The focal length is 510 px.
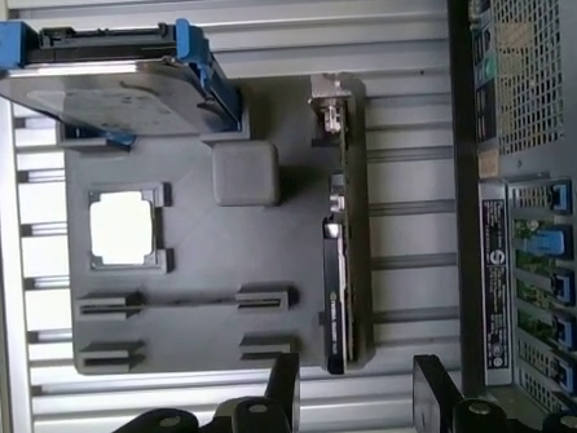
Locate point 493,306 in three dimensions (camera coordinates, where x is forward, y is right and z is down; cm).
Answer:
(34.8, 14.3, 6.3)

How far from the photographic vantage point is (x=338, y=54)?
0.370 m

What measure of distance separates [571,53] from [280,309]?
0.750ft

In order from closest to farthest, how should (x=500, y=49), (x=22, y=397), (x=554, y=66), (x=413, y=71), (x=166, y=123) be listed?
(x=554, y=66), (x=500, y=49), (x=166, y=123), (x=413, y=71), (x=22, y=397)

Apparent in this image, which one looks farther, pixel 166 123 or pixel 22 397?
pixel 22 397

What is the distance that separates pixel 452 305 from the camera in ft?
1.207

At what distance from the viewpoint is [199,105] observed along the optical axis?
28.4cm

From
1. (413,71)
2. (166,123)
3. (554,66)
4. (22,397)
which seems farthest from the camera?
(22,397)

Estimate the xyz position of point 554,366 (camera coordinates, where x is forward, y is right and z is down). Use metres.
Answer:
(0.235, 0.127, 0.072)

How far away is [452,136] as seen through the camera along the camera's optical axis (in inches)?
14.35

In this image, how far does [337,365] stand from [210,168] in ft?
0.536

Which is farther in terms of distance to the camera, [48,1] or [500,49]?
[48,1]

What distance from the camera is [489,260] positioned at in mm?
346

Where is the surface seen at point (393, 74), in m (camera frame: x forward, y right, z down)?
(0.367, 0.077, -0.104)

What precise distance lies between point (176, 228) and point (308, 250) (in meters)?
0.096

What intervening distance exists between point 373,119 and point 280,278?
13.3 centimetres

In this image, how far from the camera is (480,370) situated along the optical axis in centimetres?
35.1

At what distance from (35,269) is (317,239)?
20.8 cm

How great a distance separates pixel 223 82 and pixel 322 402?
9.37 inches

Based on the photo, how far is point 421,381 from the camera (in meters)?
0.143

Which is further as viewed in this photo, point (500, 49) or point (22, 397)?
point (22, 397)

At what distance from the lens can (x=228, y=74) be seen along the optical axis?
0.376m

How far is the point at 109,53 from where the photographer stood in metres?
0.222
